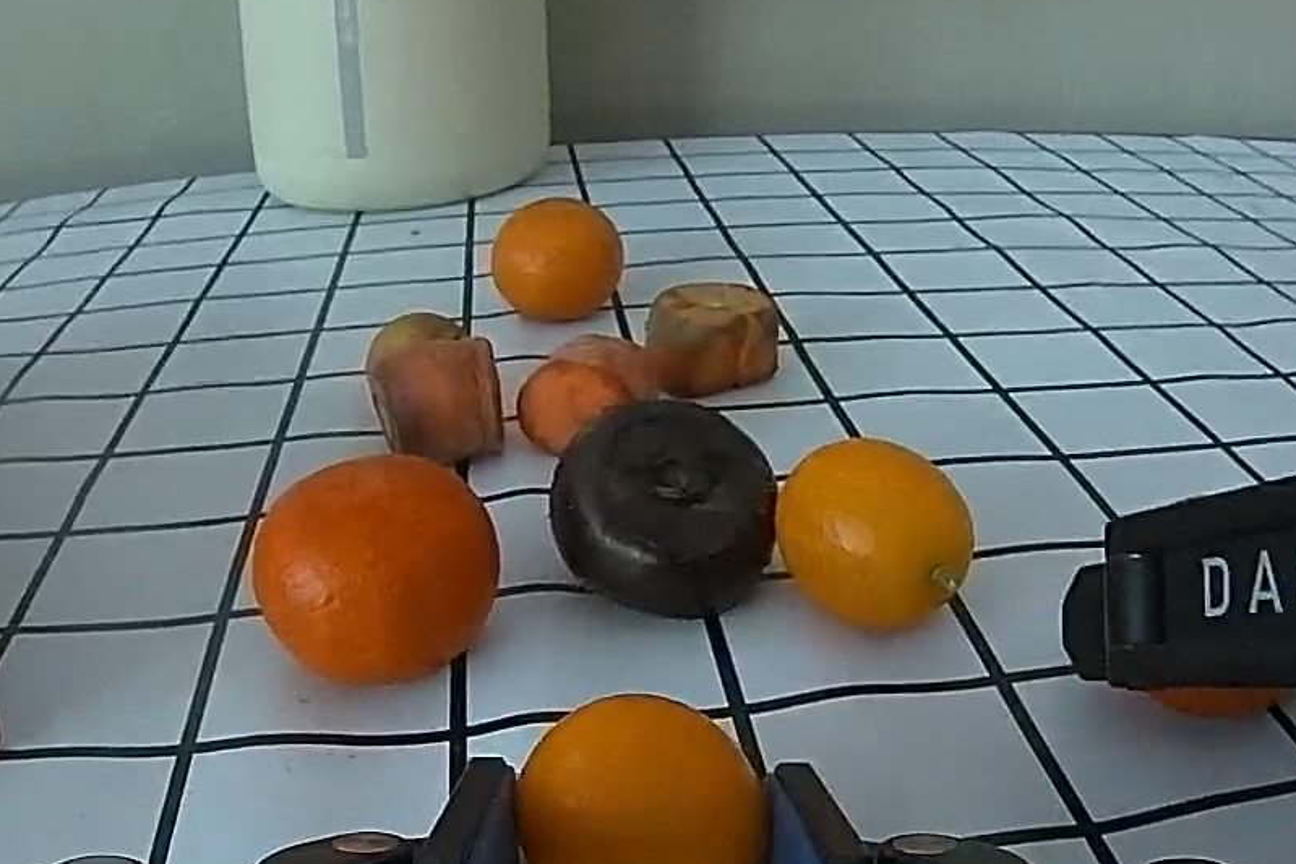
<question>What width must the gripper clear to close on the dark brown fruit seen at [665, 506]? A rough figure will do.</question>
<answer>Approx. 41 millimeters.</answer>
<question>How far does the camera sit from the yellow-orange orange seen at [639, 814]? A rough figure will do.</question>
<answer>Approx. 135 millimeters.</answer>
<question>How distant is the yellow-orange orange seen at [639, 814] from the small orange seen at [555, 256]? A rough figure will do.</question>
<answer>Approx. 239 millimeters.</answer>
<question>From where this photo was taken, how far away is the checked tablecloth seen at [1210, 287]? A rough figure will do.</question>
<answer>Approx. 387 millimeters.</answer>
